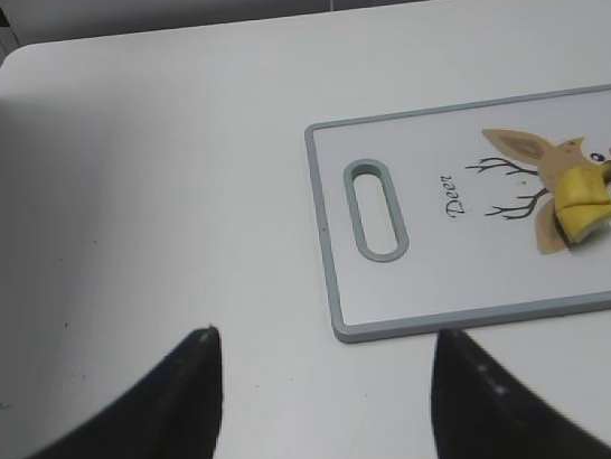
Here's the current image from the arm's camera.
**Question:** Out of the banana at 582,193 and point 20,124, which one is the farther away?
**Answer:** point 20,124

**Question:** how far is it the banana at 582,193 to point 119,165
[centimetres] Just the number.
**Answer:** 39.3

**Question:** Compute the depth of the board at 425,297 in camera coordinates. [centimetres] Just the number.
**Answer:** 39.2

